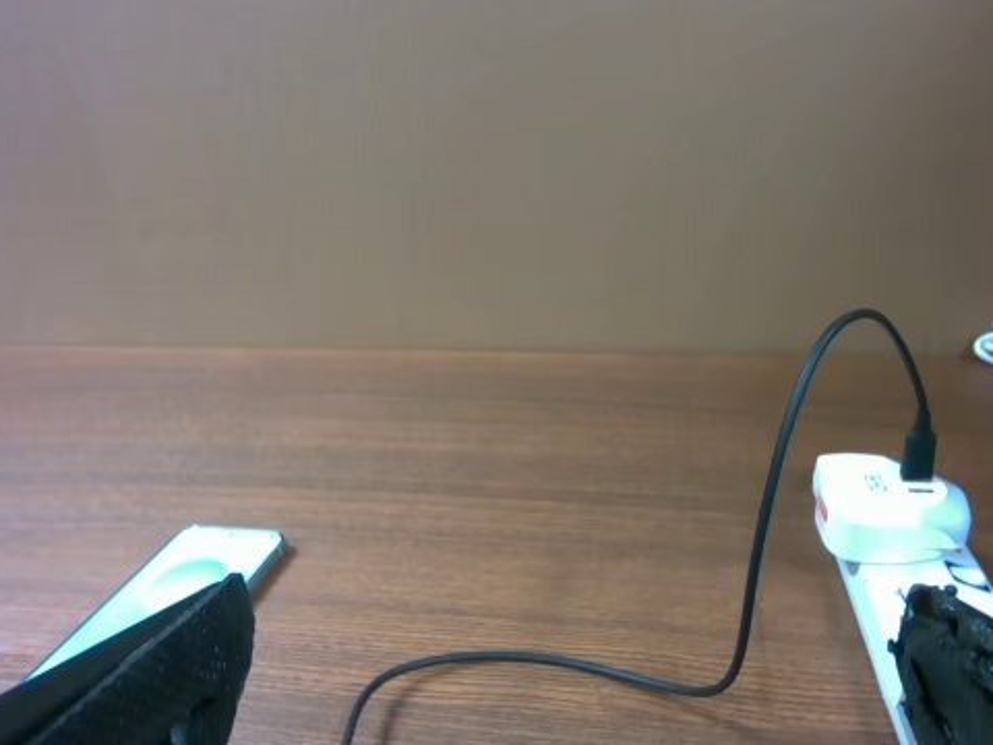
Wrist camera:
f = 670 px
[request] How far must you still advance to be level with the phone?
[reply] 9.0 inches
